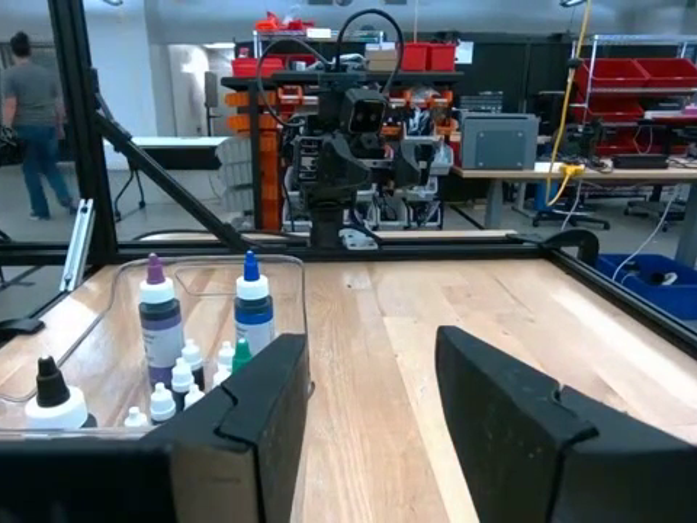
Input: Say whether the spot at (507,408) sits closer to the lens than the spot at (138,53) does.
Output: yes
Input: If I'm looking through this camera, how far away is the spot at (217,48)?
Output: ~3.73 meters
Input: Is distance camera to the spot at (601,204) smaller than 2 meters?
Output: no
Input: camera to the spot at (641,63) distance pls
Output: ~3.31 meters
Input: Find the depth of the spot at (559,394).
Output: ~0.07 meters
